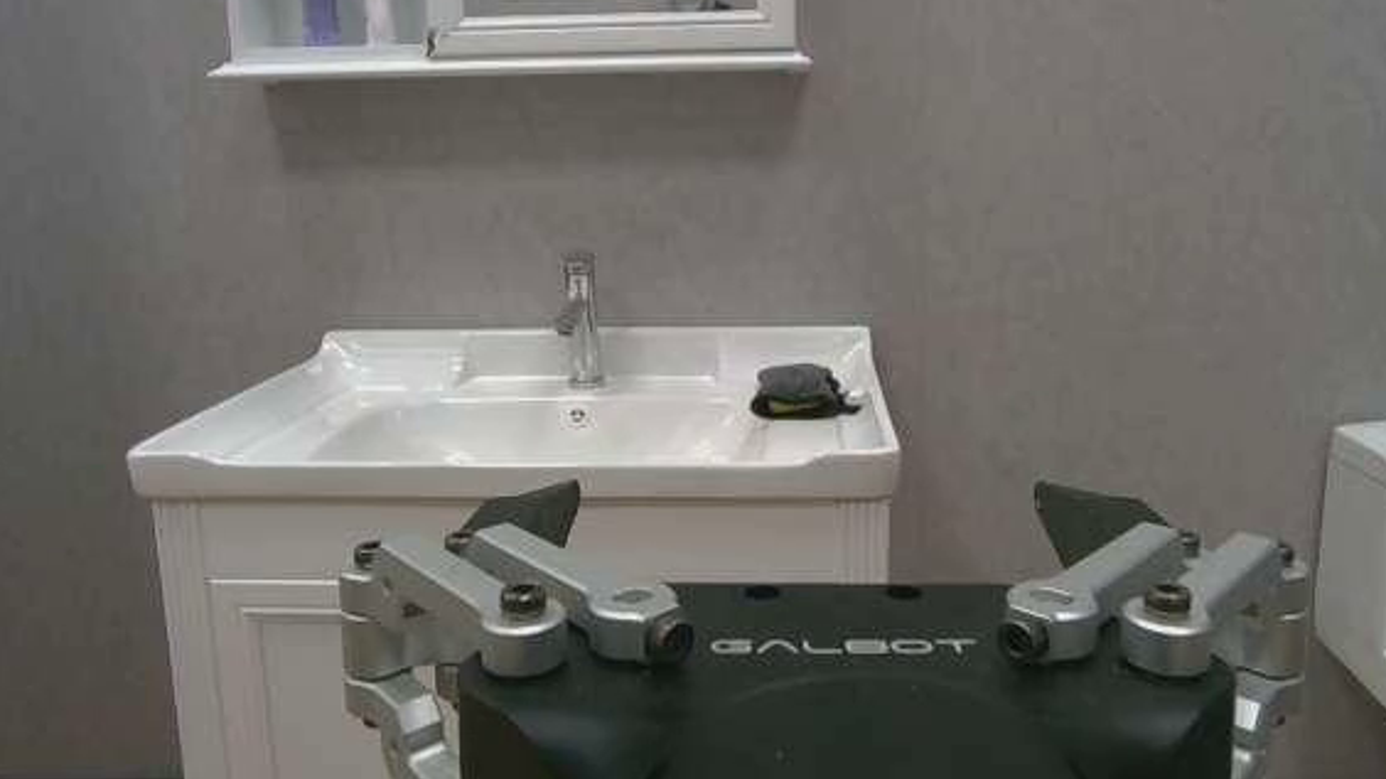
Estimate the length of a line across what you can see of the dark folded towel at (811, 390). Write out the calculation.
Physical size ≈ 11.8 cm
Opposite edges: (755, 390), (849, 390)
Apparent size = 849 − 755 = 94 px
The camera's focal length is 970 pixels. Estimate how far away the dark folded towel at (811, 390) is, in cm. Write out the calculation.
Depth = focal length × physical size ÷ apparent size = 970 × 11.8 ÷ 94 = 121.8 cm
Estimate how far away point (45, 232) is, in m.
1.423
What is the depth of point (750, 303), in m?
1.391
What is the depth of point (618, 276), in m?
1.393
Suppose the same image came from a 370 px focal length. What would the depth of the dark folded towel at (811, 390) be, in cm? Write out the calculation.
Depth = focal length × physical size ÷ apparent size = 370 × 11.8 ÷ 94 = 46.4 cm
